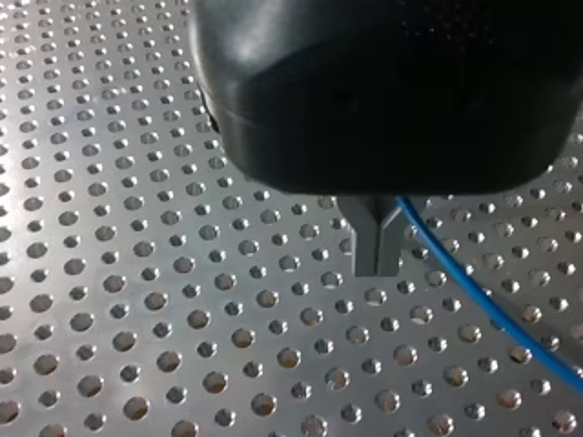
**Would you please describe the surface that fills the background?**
It is a shiny, silver-grey metal surface covered in rows of round holes.

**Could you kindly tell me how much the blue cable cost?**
I'm sorry, but I can't tell the cable's price from a photo.

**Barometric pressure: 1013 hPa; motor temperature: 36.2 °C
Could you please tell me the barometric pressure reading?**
The barometric pressure reading is 1013 hPa.

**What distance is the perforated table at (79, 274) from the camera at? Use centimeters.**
About 23.8cm

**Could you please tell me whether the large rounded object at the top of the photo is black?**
Yes, it is black.

